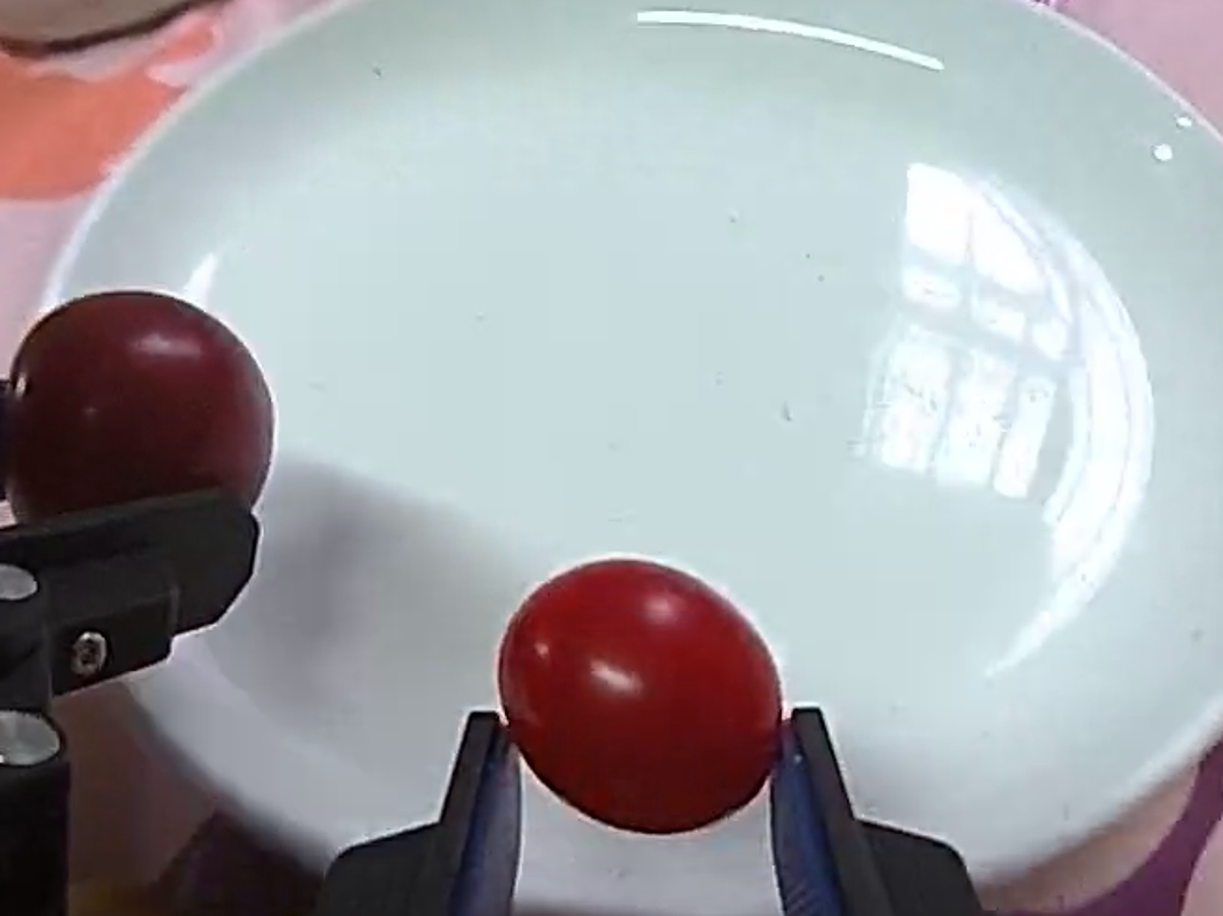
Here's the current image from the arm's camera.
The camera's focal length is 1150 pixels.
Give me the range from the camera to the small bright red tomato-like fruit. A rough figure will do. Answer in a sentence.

It's about 11 cm away.

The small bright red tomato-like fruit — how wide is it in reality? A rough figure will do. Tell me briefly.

Probably around 3 cm.

